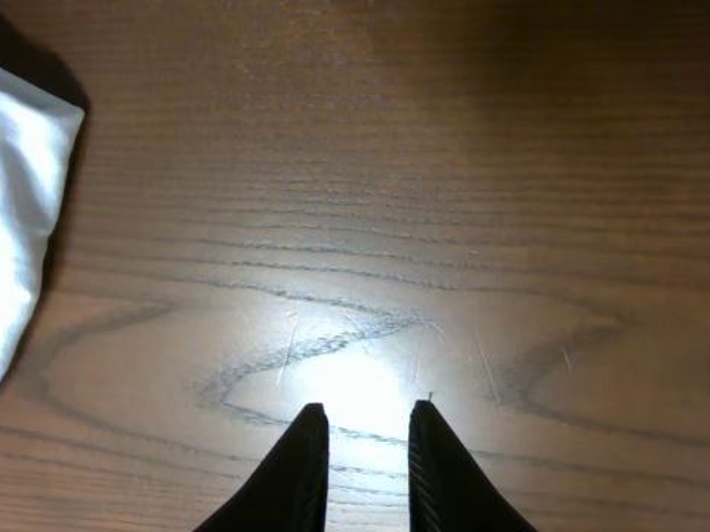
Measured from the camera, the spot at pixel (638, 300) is 19.2cm away.
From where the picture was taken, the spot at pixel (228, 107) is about 19.6cm away.
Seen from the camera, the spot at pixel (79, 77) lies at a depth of 20.1cm.
